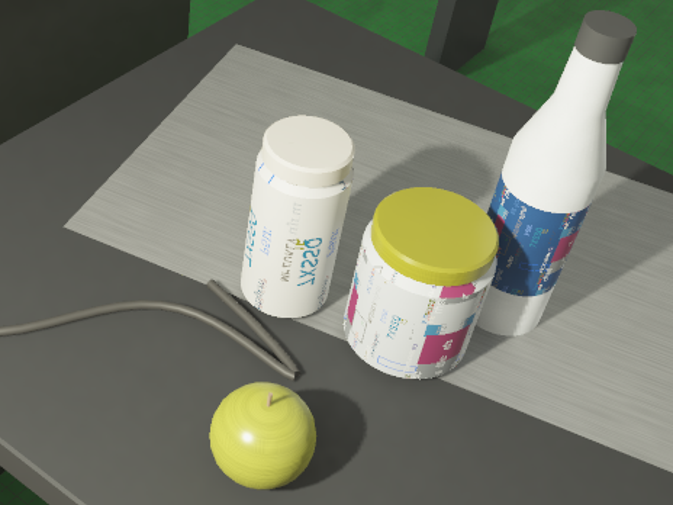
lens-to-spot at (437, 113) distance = 90 centimeters
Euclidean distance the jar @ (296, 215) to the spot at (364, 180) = 20 centimeters
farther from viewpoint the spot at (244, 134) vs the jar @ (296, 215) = The spot at (244, 134)
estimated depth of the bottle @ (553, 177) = 62 centimeters
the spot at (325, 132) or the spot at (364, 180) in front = The spot at (325, 132)
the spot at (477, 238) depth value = 62 centimeters
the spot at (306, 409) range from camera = 57 centimeters
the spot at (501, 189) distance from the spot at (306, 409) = 20 centimeters
